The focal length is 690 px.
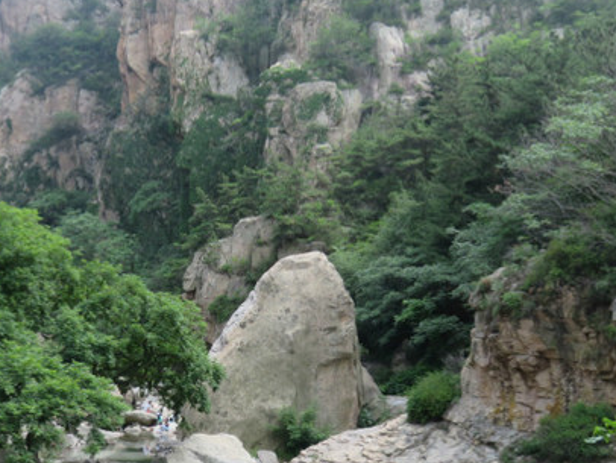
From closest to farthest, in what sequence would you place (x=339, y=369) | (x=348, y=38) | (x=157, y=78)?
1. (x=339, y=369)
2. (x=348, y=38)
3. (x=157, y=78)

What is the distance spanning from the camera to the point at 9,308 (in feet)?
36.5

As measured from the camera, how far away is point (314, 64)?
116ft

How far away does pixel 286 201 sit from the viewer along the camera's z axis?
27.6m

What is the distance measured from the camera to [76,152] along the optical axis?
1888 inches

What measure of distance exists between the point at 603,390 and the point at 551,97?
31.0 ft

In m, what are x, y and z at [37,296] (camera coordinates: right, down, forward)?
(-4.63, 1.11, 11.33)

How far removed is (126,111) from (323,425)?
109 ft

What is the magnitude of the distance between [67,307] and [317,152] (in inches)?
801

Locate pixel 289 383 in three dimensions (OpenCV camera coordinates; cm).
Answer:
(-49, 364, 1660)

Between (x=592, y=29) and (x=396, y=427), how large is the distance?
40.8 ft

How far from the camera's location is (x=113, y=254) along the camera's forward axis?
34.3 m

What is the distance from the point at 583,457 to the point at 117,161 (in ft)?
120

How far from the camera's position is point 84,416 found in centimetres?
1011

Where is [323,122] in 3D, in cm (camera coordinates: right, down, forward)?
(69, -522, 3303)

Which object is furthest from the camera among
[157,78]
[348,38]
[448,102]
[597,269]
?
[157,78]

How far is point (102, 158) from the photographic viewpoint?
4493 centimetres

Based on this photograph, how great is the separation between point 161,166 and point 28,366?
1288 inches

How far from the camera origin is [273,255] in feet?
90.2

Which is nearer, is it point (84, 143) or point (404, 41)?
point (404, 41)

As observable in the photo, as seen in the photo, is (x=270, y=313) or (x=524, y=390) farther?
(x=270, y=313)

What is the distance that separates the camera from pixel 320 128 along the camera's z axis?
3230 centimetres

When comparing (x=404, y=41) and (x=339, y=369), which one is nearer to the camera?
(x=339, y=369)
